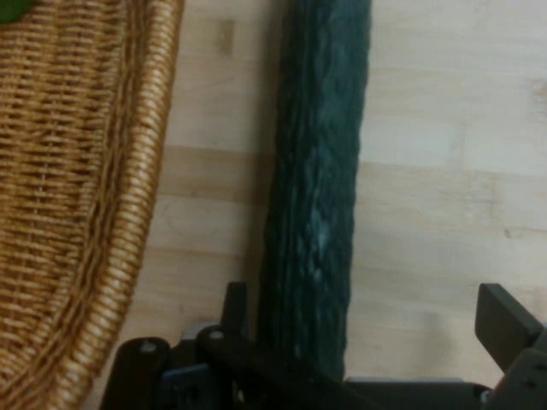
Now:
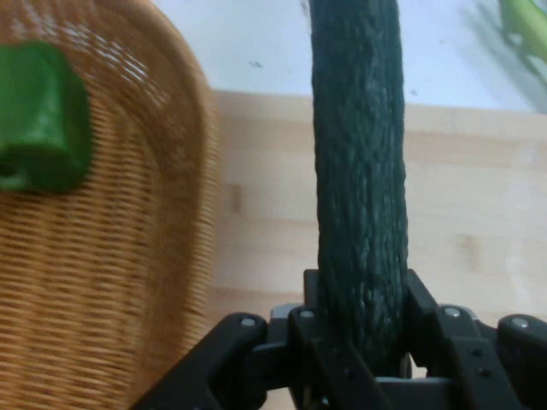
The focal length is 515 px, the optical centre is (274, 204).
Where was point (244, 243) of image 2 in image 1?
[235, 92]
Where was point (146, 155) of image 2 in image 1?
out of view
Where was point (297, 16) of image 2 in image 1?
out of view
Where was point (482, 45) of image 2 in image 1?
out of view
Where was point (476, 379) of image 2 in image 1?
on the gripper
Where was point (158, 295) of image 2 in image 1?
[117, 149]
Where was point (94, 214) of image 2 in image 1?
[44, 52]
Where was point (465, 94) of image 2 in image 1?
out of view
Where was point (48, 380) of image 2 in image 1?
out of view
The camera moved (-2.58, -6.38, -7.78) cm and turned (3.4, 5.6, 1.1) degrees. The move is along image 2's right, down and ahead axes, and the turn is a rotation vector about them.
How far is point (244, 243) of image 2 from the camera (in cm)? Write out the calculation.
Same point in image 1: (235, 92)
Lens distortion: small
Without the rotation = (235, 92) rotated by (-3.4, -5.6, -1.1) degrees = (183, 124)
Disparity in y = 124 − 243 = -119 px
Pixels from centre = 124 − 204 = -80 px
Depth = (focal length × move down − pixels from centre × move ahead) ÷ disparity = (515 × (-6.38) − (-80) × (-7.78)) ÷ (-119) = (-3285.7 − 622.4) ÷ (-119) = -3908.1 ÷ (-119) = 32.8 cm
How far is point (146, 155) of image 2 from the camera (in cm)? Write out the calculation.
Same point in image 1: out of view, so can't triangulate
Depth by eye ≈ 33.4 cm
